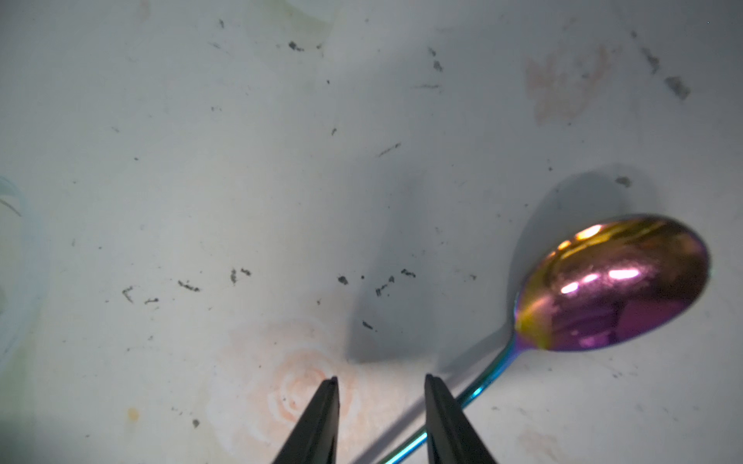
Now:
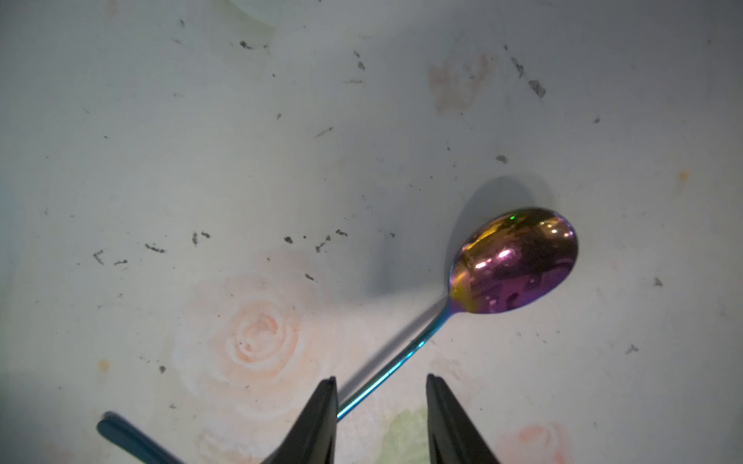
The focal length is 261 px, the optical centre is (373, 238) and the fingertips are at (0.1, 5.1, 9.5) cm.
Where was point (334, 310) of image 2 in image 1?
[396, 366]
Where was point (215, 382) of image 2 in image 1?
[254, 442]
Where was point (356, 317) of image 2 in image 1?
[421, 373]
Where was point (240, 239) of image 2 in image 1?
[286, 277]
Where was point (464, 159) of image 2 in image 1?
[569, 180]
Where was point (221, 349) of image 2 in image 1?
[262, 405]
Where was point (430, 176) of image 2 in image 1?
[525, 204]
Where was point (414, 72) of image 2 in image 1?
[507, 71]
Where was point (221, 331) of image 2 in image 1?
[262, 384]
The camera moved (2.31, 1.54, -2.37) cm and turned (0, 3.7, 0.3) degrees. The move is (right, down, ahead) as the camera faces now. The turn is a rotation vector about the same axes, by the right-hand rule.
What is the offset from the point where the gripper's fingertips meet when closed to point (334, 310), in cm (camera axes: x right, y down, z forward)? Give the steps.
Match in image 1: (396, 366)
Lens distortion: small
With the camera's turn undone = (396, 366) rotated by (0, -3.7, -0.3) degrees = (380, 365)
Parallax in y = 365 - 310 = 55 px
Pixels from centre = 365 - 238 = 127 px
Depth = (focal length * move down - pixels from centre * move ahead) / parallax = (261 * 1.54 - 127 * (-2.37)) / 55 = (401.94 - (-300.99)) / 55 = 702.93 / 55 = 12.8 cm
Right of the camera ~ -1.9 cm
Down from the camera ~ 3.3 cm
Offset = (right, down, depth) - fingertips = (-1.9, 3.3, 12.8) - (0.1, 5.1, 9.5) = (-2.0, -1.8, 3.3) cm
Between the fingers? no
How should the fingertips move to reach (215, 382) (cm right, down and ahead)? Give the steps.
Match in image 1: (254, 442)
Lens distortion: small
With the camera's turn undone = (254, 442) rotated by (0, -3.7, -0.3) degrees = (234, 449)
Parallax in y = 449 - 382 = 67 px
Pixels from centre = 449 - 238 = 211 px
Depth = (focal length * move down - pixels from centre * move ahead) / parallax = (261 * 1.54 - 211 * (-2.37)) / 67 = (401.94 - (-500.07)) / 67 = 902.01 / 67 = 13.5 cm
Right of the camera ~ -8.2 cm
Down from the camera ~ 7.0 cm
Offset = (right, down, depth) - fingertips = (-8.2, 7.0, 13.5) - (0.1, 5.1, 9.5) = (-8.3, 1.9, 4.0) cm
Between the fingers? no
